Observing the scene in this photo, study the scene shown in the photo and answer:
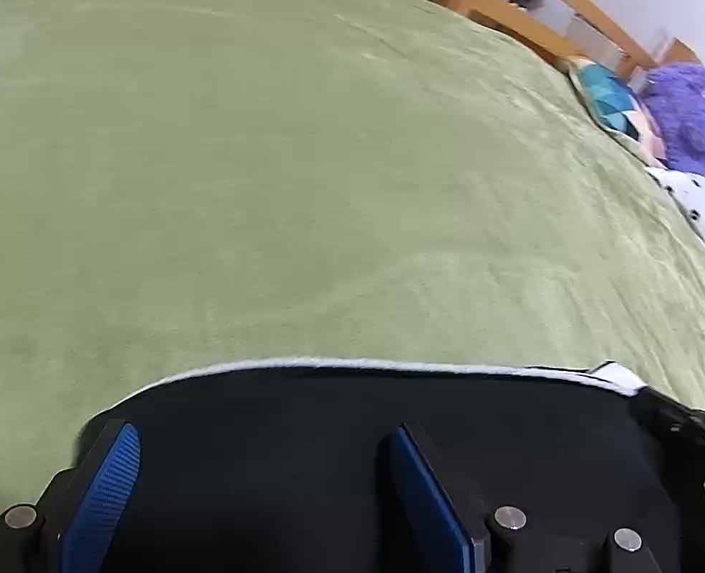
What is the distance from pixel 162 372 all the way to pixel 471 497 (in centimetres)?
11.2

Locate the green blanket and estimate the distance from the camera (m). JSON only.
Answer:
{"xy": [197, 139], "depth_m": 0.233}

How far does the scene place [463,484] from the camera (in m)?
0.088

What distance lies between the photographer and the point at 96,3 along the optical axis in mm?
318

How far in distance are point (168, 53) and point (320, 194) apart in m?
0.184

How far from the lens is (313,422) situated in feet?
0.398

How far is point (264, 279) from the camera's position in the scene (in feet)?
0.628

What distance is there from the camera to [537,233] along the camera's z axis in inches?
13.31

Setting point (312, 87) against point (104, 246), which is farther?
point (312, 87)

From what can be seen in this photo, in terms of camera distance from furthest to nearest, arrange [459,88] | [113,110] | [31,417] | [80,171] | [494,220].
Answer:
[459,88]
[494,220]
[113,110]
[80,171]
[31,417]

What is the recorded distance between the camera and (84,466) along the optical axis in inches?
3.09

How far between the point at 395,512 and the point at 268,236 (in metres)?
0.142

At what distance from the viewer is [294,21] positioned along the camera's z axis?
43.4 cm

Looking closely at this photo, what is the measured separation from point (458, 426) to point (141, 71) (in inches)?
11.60

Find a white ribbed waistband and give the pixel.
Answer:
[318,364]

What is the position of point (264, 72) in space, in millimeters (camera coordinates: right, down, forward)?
(-63, -173, 320)

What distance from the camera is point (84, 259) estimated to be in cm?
15.6

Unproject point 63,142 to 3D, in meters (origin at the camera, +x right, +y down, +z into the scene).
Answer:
(-0.149, -0.081, 0.190)

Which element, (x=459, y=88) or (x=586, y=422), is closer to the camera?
(x=586, y=422)

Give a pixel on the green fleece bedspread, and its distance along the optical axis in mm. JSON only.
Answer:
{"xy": [197, 175], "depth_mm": 214}
